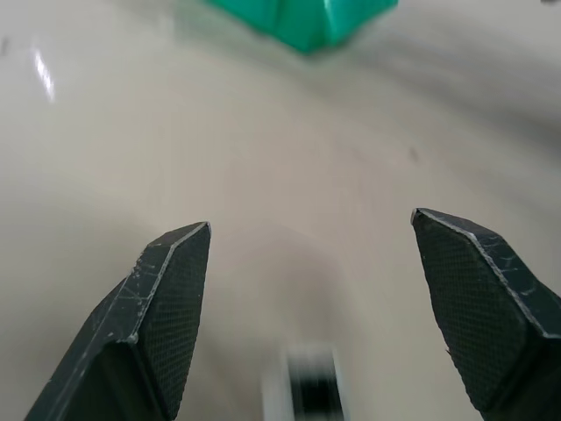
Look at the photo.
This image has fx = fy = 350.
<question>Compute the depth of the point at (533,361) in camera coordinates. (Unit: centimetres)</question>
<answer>5.8 cm</answer>
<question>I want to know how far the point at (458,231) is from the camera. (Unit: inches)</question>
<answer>3.0 in</answer>
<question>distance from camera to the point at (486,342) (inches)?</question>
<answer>2.6 in</answer>
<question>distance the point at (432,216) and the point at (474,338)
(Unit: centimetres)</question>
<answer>3.2 cm</answer>
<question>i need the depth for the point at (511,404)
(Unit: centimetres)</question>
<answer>6.3 cm</answer>
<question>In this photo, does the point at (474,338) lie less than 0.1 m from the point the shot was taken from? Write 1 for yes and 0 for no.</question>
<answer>1</answer>
